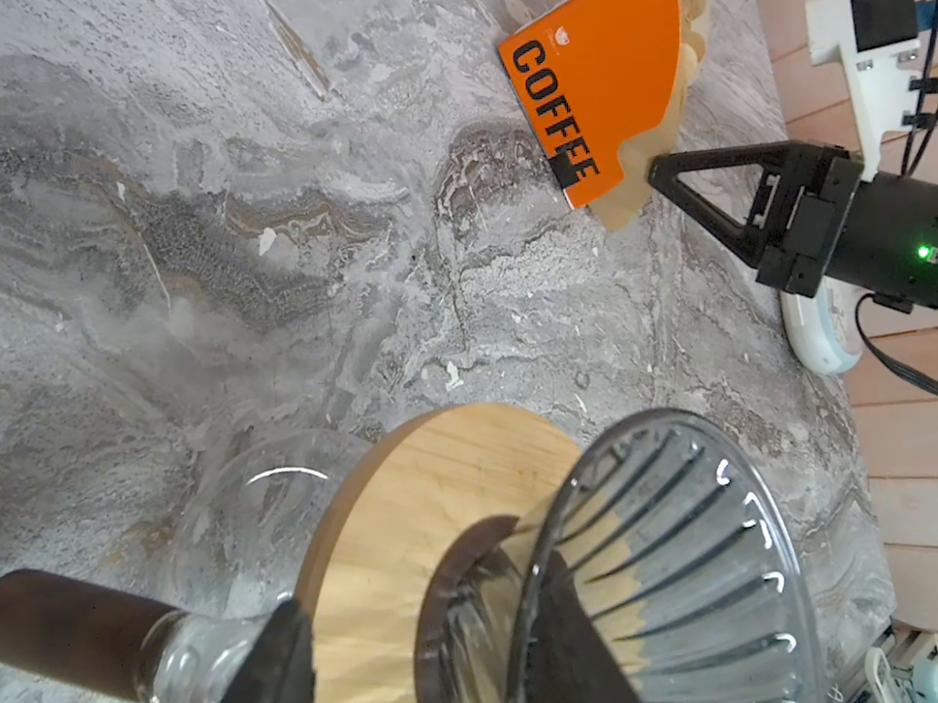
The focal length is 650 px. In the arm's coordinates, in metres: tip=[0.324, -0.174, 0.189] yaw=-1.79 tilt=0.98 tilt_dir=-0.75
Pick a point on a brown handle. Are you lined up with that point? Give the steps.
Brown handle: pixel (51, 625)
Where the gripper would land if lowered vertically: (107, 558)
Gap right in the image ≈ -0.025 m
Gap up in the image ≈ -0.010 m
Image right, in the arm's axes = (cos(yaw), sin(yaw)) = (cos(-1.79), sin(-1.79)) = (-0.217, -0.976)
Image up, in the arm's axes = (-sin(yaw), cos(yaw)) = (0.976, -0.217)
Move = gap right * image right + gap up * image up = -0.025 * (-0.217, -0.976) + (-0.010) * (0.976, -0.217) = (-0.004, 0.027) m
New position = tip + move = (0.324, -0.174) + (-0.004, 0.027) = (0.320, -0.147) m
Length of the move = sqrt((-0.004)^2 + 0.027^2) = 0.027 m
Lined up (within 0.02 m)? 0.027 >= 0.02, so no
